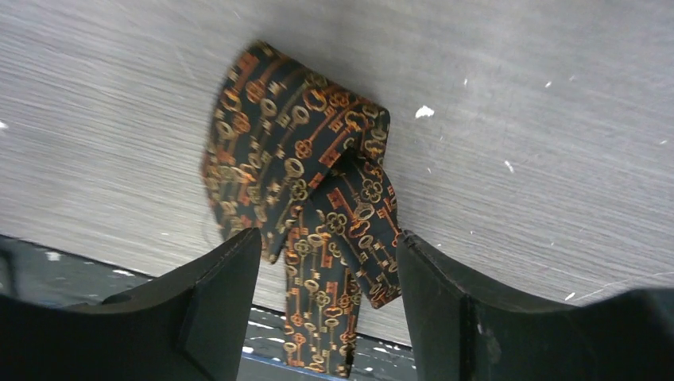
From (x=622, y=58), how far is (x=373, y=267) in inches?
6.82

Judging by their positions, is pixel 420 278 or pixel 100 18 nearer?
pixel 420 278

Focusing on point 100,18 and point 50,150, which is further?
point 50,150

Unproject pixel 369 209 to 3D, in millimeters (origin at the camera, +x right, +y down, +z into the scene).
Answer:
(20, 8, 191)

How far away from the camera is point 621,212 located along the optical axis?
220 mm

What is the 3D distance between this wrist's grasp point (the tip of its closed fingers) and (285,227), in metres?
0.039

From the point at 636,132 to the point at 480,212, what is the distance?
95 millimetres

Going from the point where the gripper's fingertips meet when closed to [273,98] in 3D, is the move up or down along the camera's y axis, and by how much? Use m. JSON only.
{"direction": "up", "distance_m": 0.065}

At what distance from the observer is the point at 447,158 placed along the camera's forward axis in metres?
0.212

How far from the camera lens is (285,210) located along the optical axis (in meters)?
0.178

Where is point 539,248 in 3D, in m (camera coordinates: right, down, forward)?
(0.144, 0.037, 0.237)

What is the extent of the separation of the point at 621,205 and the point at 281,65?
0.227 meters

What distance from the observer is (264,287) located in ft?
0.902

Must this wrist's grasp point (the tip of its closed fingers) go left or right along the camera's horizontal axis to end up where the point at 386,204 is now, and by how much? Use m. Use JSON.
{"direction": "right", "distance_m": 0.033}

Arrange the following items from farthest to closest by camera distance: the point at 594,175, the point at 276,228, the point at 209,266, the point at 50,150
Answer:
1. the point at 50,150
2. the point at 594,175
3. the point at 276,228
4. the point at 209,266

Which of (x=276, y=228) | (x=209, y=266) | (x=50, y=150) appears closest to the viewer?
(x=209, y=266)

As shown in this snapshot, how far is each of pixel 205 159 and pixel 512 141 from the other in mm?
181

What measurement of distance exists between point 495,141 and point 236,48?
16.0cm

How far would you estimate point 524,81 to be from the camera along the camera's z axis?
7.37 inches

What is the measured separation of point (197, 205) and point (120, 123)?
71 millimetres

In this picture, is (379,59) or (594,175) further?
(594,175)

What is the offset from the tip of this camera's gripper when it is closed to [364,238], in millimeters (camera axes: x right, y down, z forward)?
(21, 7, 47)

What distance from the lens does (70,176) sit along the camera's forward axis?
0.239 meters

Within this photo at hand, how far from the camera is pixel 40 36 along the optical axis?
0.641ft

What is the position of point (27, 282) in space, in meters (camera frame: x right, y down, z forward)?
(-0.261, 0.075, 0.291)

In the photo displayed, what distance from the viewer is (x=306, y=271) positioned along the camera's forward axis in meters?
0.234

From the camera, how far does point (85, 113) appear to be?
0.216 meters
